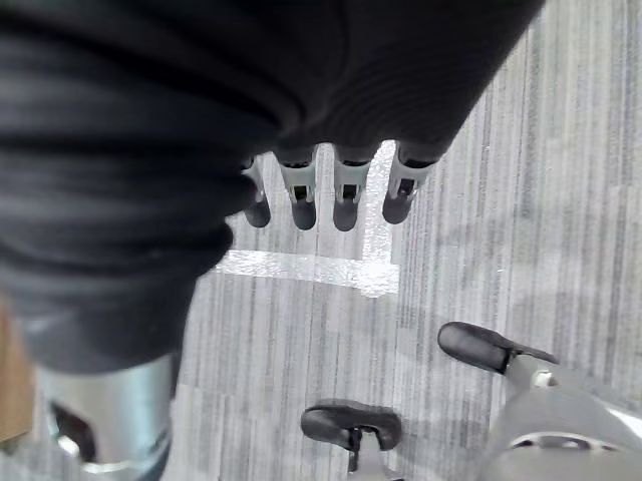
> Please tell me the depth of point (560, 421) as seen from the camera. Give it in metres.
Approximately 0.255 metres.
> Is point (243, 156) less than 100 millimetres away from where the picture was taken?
yes
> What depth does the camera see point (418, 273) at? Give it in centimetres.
About 58.2 centimetres.
